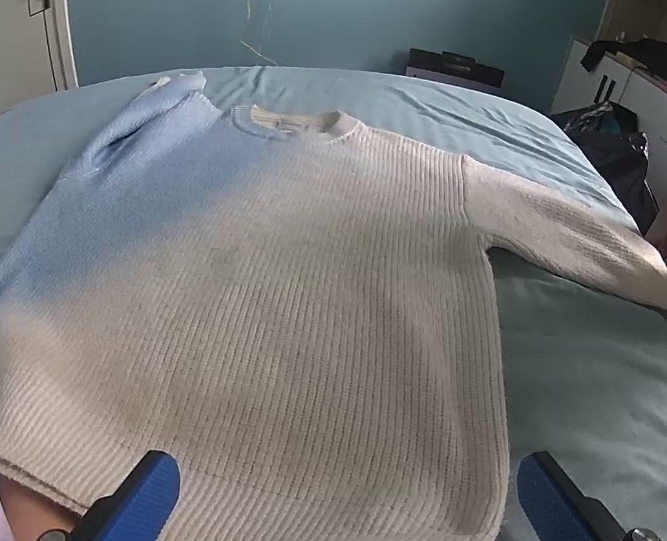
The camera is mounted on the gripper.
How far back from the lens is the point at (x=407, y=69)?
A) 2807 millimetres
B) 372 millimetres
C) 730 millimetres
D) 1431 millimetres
D) 1431 millimetres

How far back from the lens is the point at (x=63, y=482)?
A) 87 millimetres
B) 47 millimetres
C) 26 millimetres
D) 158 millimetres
D) 158 millimetres

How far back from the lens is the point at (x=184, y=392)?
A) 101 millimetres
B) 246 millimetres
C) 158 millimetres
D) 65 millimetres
B) 246 millimetres

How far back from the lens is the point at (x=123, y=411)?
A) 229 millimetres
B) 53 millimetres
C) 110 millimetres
A) 229 millimetres

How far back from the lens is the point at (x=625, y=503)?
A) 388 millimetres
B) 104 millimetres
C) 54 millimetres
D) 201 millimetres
D) 201 millimetres

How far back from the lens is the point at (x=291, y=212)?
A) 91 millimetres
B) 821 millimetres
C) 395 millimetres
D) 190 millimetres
C) 395 millimetres

